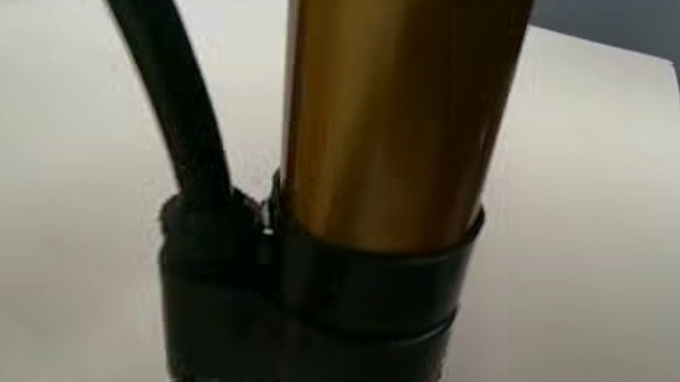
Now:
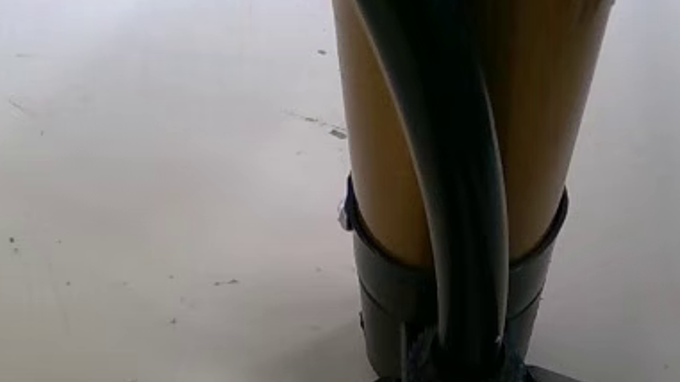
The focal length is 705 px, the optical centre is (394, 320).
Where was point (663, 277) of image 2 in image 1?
out of view
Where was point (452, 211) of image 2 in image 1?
on the gripper
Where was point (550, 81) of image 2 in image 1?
on the gripper
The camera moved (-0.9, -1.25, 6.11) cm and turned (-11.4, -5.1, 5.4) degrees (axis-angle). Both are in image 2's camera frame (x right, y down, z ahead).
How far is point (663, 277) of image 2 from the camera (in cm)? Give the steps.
In image 1: out of view, so can't triangulate
Depth by eye ≈ 13.2 cm
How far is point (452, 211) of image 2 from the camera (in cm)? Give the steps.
In image 1: it moves with the camera, so can't triangulate
Depth by eye ≈ 6.2 cm
